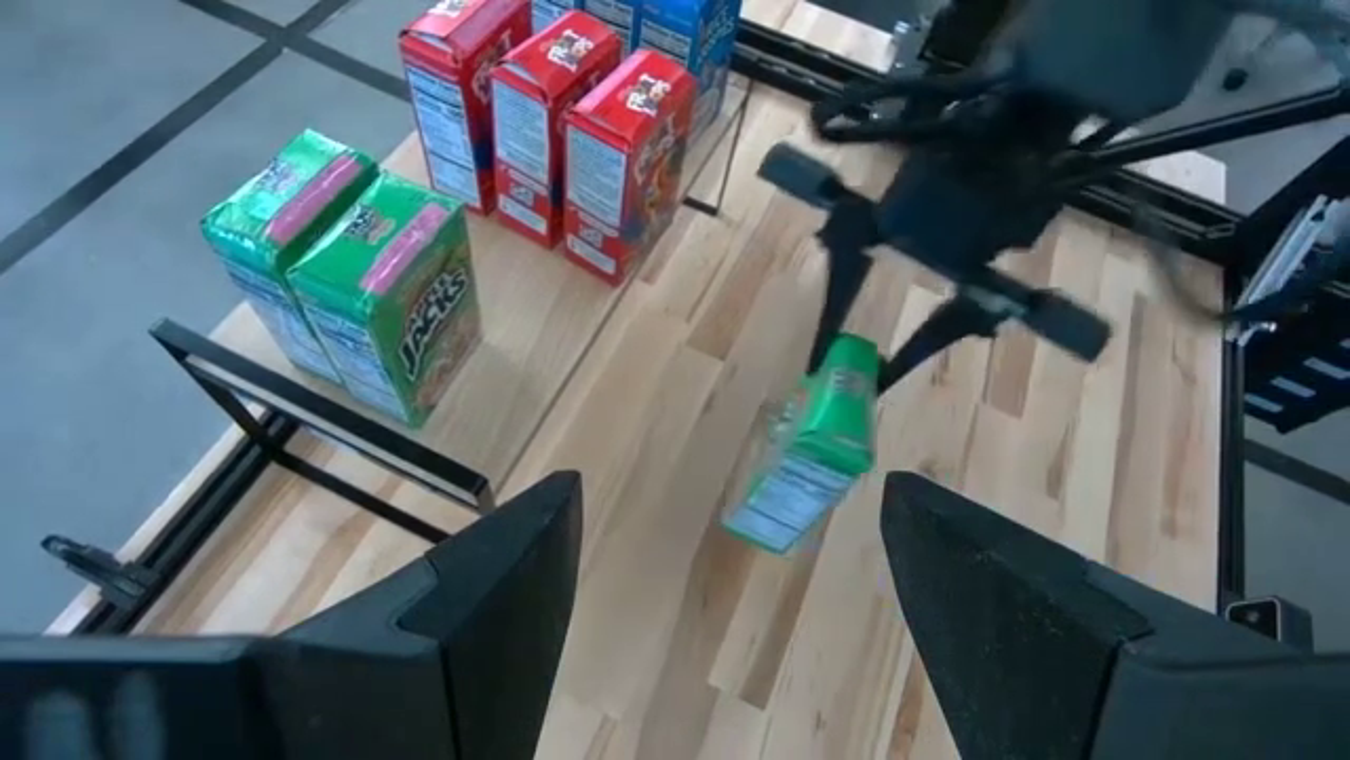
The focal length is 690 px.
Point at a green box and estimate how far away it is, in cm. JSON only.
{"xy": [382, 277], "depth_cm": 28.9}
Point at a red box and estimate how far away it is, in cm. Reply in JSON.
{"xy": [564, 60], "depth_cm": 36.3}
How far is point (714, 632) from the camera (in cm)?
49.5
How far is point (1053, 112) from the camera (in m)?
0.286
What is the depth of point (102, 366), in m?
1.406
